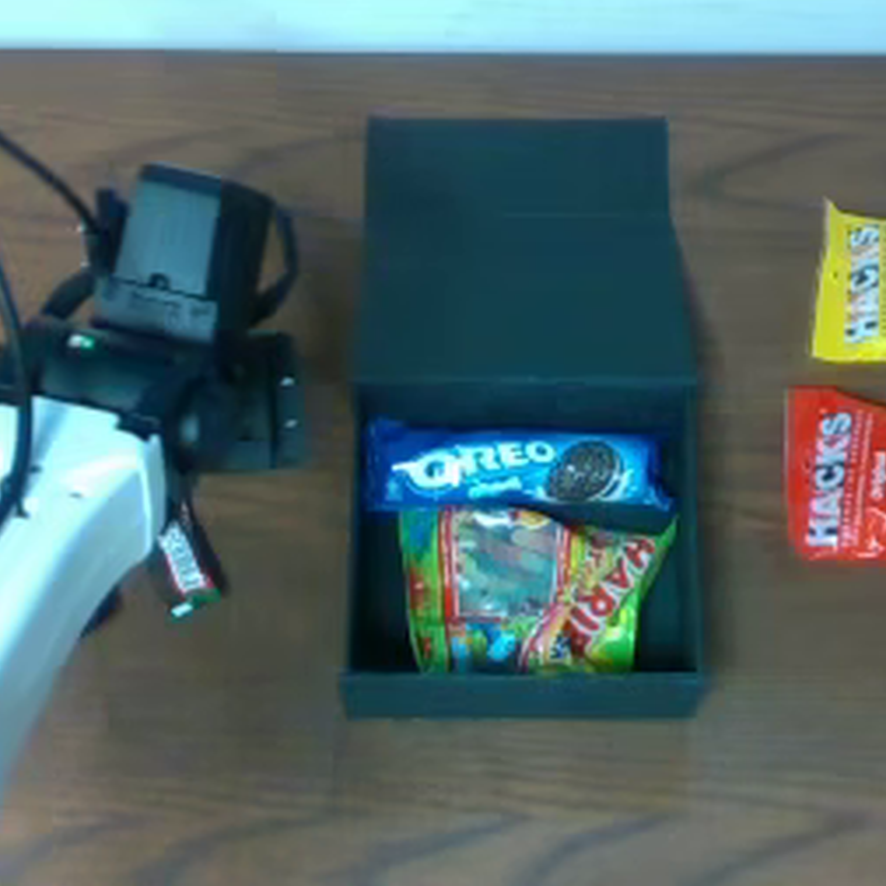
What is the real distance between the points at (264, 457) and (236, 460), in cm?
1.4
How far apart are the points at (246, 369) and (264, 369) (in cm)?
0.8
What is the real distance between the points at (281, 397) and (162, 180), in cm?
17.6
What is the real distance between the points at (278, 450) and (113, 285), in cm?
17.3
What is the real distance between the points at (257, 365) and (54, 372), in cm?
20.0
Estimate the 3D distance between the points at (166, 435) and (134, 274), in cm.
9.9
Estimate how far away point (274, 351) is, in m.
0.802
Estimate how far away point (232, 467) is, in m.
0.780
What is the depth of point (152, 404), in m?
0.577
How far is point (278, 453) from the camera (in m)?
0.804
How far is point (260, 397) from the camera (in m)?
0.778
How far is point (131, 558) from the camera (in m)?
0.582
